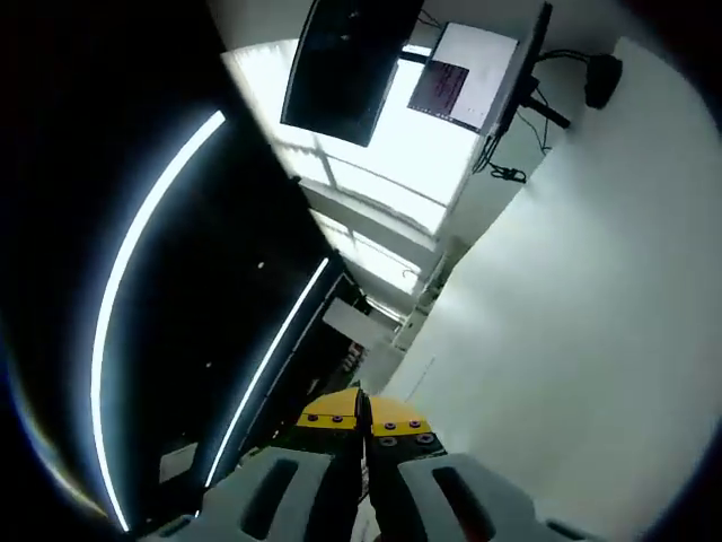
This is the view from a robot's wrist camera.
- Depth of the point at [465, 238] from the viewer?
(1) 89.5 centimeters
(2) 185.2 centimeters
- (2)
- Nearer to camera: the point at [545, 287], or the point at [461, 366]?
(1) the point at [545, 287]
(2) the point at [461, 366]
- (1)
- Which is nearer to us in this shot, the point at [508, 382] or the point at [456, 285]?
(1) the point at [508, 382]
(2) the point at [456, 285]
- (1)
